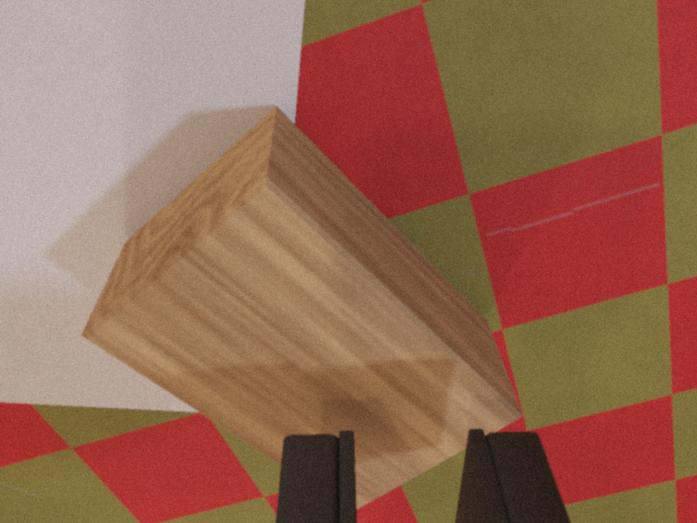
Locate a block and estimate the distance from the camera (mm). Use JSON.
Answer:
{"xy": [302, 315], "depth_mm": 94}

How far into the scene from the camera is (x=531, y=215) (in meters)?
0.120

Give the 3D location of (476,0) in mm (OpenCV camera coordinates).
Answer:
(20, -41, 97)

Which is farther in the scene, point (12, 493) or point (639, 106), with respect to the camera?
point (12, 493)

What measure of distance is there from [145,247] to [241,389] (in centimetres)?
2.9

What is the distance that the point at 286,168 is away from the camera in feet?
0.292

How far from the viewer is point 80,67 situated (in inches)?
3.90

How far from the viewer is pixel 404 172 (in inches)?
4.45

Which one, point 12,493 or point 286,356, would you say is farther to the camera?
point 12,493

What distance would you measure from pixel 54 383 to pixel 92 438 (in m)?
0.020

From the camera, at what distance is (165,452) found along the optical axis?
0.154 meters

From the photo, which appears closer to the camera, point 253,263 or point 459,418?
point 253,263

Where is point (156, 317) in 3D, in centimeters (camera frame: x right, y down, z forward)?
(-2.9, 0.9, 9.3)

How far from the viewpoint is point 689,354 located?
5.64 inches

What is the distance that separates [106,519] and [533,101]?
0.153 m

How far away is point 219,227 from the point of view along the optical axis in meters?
0.085

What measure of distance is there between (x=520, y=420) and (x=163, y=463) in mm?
91

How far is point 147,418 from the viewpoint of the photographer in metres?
0.146
